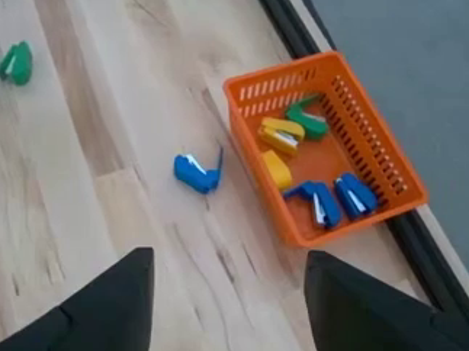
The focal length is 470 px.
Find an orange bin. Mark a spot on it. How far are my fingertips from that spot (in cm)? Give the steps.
Where the fingertips would meet: pixel (232, 268), depth ≈ 10.9 cm
Orange bin: pixel (357, 148), depth ≈ 41.3 cm
Ahead = object depth − fingertip depth = 41.3 − 10.9 = 30.4 cm
Right of the fingertips ≈ 14.0 cm
Down from the fingertips ≈ -5.3 cm
Distance = √(ahead² + right² + down²) = √(30.4² + 14.0² + (-5.3)²) = 33.9 cm
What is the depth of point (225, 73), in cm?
46.4
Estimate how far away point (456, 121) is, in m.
1.51
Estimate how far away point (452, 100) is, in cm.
154.3
